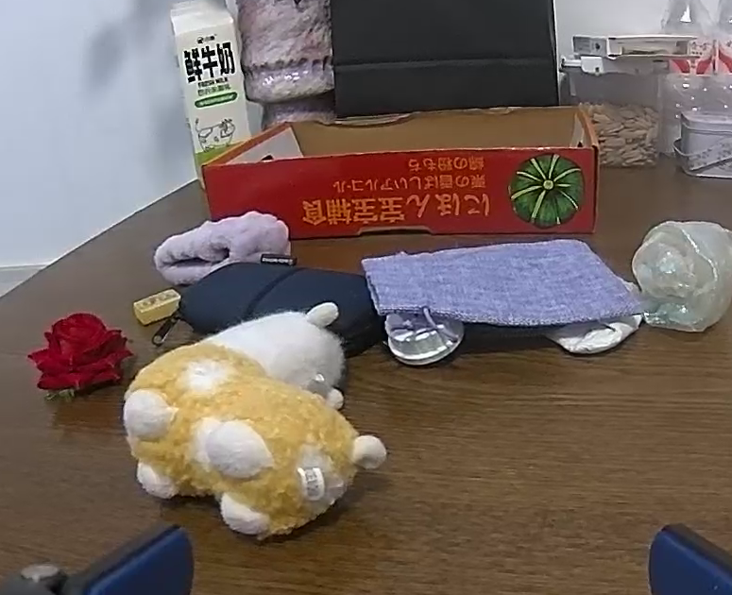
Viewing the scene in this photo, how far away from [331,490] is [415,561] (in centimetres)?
3.9

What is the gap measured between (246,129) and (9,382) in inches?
19.32

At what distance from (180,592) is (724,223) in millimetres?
548

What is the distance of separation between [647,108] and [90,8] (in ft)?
2.688

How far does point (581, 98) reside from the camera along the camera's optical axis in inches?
28.61

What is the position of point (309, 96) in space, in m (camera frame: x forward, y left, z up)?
(0.814, 0.070, 0.240)

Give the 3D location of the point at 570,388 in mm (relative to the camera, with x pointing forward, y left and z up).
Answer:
(328, -98, -43)

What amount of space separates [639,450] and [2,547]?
0.918ft

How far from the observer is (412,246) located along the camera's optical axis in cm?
54.4

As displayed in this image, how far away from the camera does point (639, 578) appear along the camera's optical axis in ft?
0.690

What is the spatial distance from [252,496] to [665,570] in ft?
0.506

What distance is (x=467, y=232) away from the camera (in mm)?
555

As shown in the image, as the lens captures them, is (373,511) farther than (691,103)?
No

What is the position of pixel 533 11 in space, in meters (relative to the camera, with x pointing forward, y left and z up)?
(0.692, -0.172, 0.308)

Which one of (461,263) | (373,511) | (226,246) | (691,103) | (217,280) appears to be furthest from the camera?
(691,103)

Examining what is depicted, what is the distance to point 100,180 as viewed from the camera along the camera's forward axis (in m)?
1.088

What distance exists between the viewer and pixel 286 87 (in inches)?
31.61

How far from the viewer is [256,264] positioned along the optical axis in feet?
1.494

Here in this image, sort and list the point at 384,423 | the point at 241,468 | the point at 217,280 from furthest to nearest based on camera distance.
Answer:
1. the point at 217,280
2. the point at 384,423
3. the point at 241,468

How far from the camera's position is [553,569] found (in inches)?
8.72

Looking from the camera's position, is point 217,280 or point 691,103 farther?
point 691,103

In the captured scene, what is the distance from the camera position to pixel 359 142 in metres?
0.774
